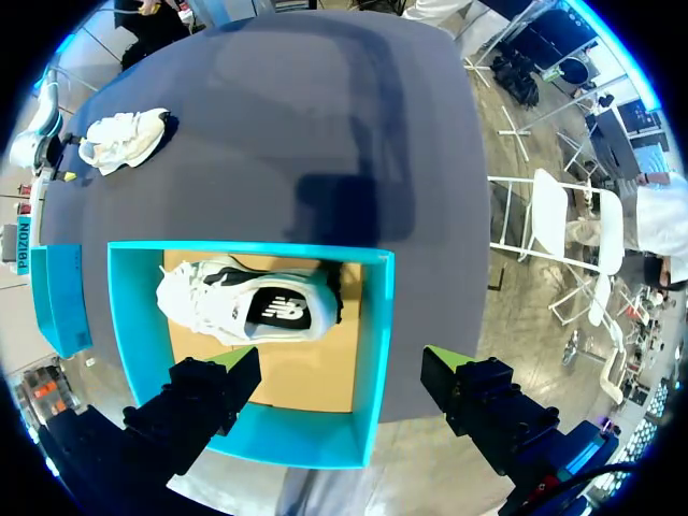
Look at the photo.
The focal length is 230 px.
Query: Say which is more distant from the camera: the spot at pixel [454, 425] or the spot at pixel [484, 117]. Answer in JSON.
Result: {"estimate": "spot at pixel [484, 117]"}
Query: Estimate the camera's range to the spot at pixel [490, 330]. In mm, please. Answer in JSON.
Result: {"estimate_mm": 1216}
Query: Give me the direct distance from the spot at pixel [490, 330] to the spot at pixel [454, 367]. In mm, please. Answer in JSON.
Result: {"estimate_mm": 1516}
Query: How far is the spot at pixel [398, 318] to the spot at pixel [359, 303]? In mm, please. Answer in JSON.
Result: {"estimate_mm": 71}
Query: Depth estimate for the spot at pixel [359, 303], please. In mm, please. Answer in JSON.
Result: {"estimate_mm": 344}
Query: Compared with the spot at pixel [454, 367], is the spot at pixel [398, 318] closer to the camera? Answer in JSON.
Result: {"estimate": false}
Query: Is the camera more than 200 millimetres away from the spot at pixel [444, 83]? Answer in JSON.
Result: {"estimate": true}
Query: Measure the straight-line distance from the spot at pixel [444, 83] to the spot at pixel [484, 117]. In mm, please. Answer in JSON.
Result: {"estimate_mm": 1271}
